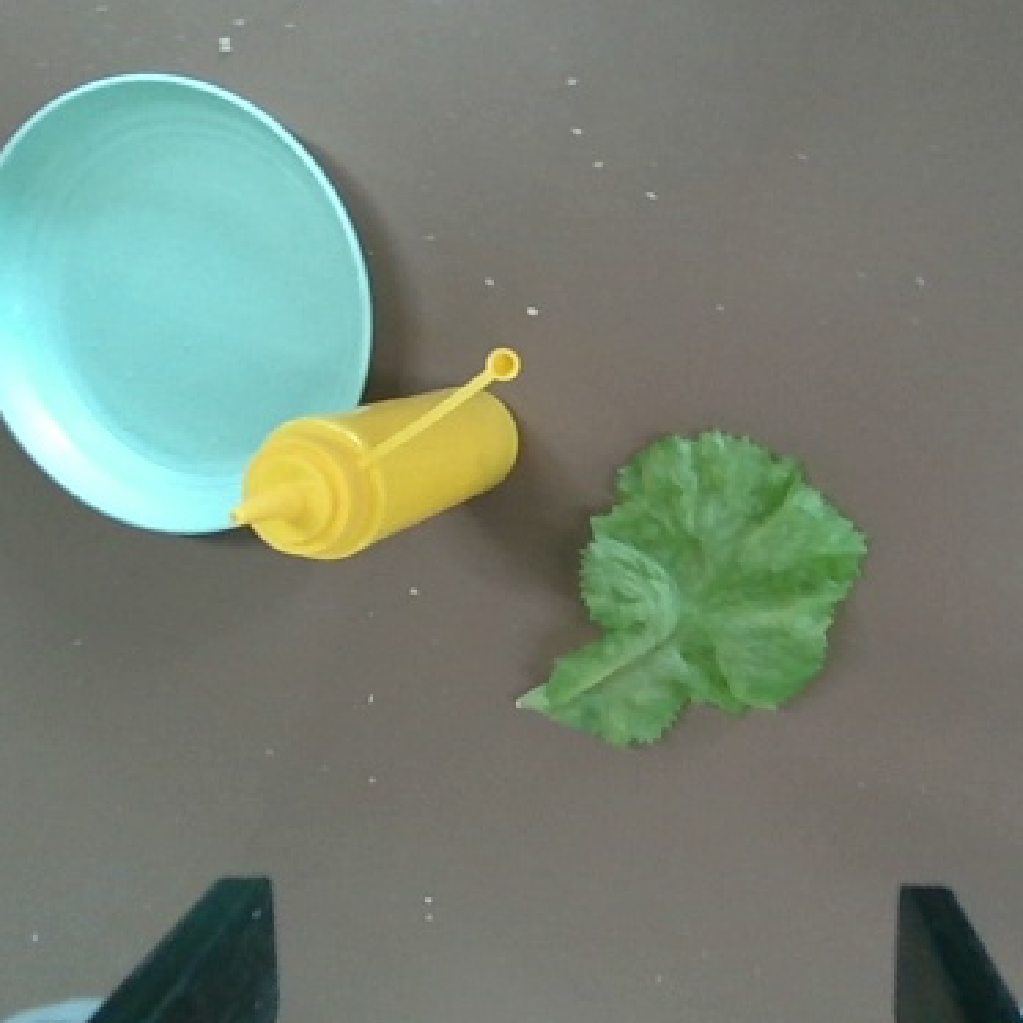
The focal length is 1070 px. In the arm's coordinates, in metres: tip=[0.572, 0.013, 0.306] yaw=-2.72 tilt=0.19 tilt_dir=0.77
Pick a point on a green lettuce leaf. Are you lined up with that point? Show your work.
Green lettuce leaf: pixel (717, 571)
Where the gripper would land: (759, 538)
Gap right in the image ≈ -0.018 m
Gap up in the image ≈ -0.015 m
Image right, in the arm's axes = (cos(yaw), sin(yaw)) = (cos(-2.72), sin(-2.72)) = (-0.912, -0.409)
Image up, in the arm's axes = (-sin(yaw), cos(yaw)) = (0.409, -0.912)
Move = gap right × image right + gap up × image up = -0.018 × (-0.912, -0.409) + (-0.015) × (0.409, -0.912) = (0.010, 0.021) m
New position = tip + move = (0.572, 0.013) + (0.010, 0.021) = (0.582, 0.034) m
Length of the move = √(0.010² + 0.021²) = 0.023 m
Lined up (within 0.02 m)? 0.023 ≥ 0.02, so no
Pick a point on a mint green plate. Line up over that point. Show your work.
Mint green plate: pixel (168, 292)
Where the gripper would land: (759, 538)
Gap right in the image ≈ -0.272 m
Gap up in the image ≈ 0.107 m
Image right, in the arm's axes = (cos(yaw), sin(yaw)) = (cos(-2.72), sin(-2.72)) = (-0.912, -0.409)
Image up, in the arm's axes = (-sin(yaw), cos(yaw)) = (0.409, -0.912)
Move = gap right × image right + gap up × image up = -0.272 × (-0.912, -0.409) + 0.107 × (0.409, -0.912) = (0.292, 0.014) m
New position = tip + move = (0.572, 0.013) + (0.292, 0.014) = (0.864, 0.027) m
Length of the move = √(0.292² + 0.014²) = 0.292 m
Already lined up (within 0.02 m)? 0.292 ≥ 0.02, so no
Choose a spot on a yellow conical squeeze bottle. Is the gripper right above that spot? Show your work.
Yellow conical squeeze bottle: pixel (338, 478)
Where the gripper would land: (759, 538)
Gap right in the image ≈ -0.119 m
Gap up in the image ≈ 0.043 m
Image right, in the arm's axes = (cos(yaw), sin(yaw)) = (cos(-2.72), sin(-2.72)) = (-0.912, -0.409)
Image up, in the arm's axes = (-sin(yaw), cos(yaw)) = (0.409, -0.912)
Move = gap right × image right + gap up × image up = -0.119 × (-0.912, -0.409) + 0.043 × (0.409, -0.912) = (0.126, 0.009) m
New position = tip + move = (0.572, 0.013) + (0.126, 0.009) = (0.698, 0.022) m
Length of the move = √(0.126² + 0.009²) = 0.126 m
Lined up (within 0.02 m)? 0.126 ≥ 0.02, so no
